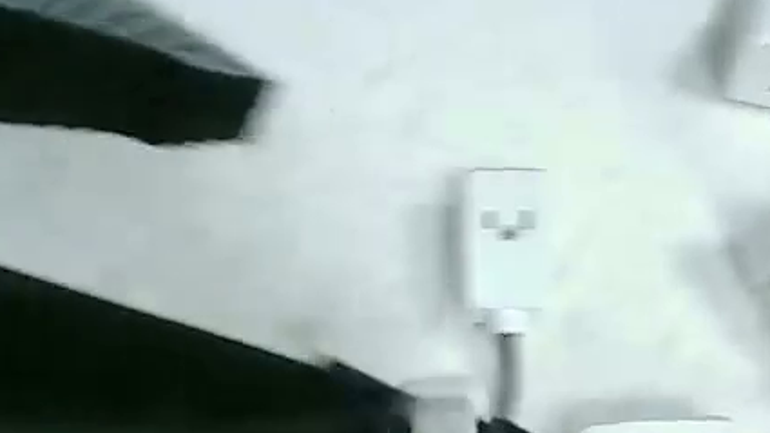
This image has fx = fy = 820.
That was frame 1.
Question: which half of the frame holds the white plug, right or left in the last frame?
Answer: Right.

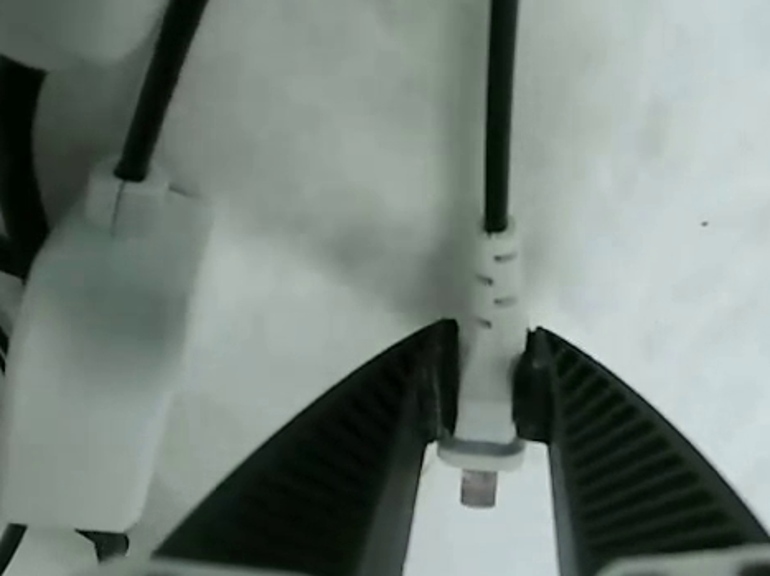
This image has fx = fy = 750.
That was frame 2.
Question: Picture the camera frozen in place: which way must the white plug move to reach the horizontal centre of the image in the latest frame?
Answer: Right.

